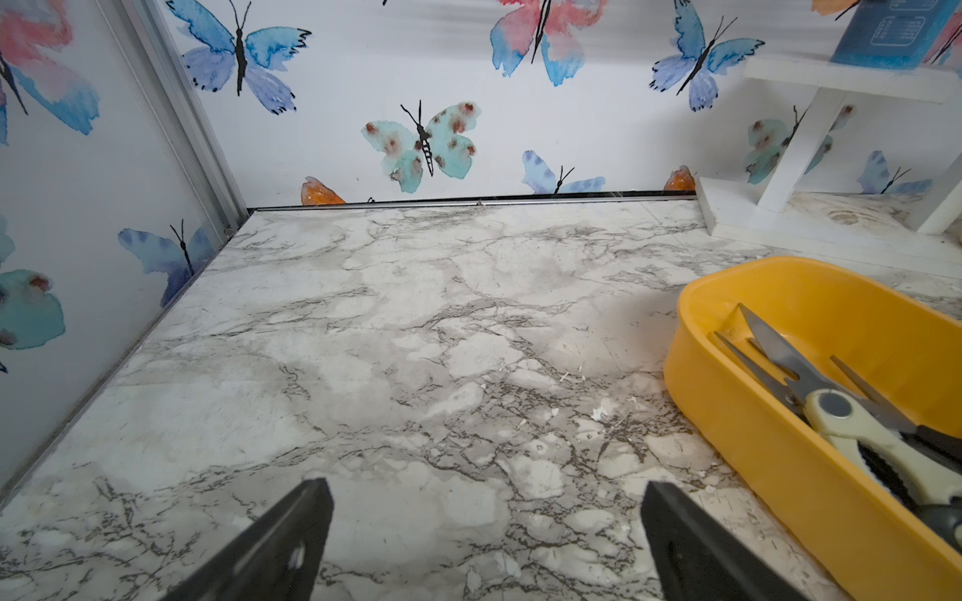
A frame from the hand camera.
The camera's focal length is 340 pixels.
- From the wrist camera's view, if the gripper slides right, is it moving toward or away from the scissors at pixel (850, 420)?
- Toward.
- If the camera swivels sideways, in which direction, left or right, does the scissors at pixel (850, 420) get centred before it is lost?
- Right.
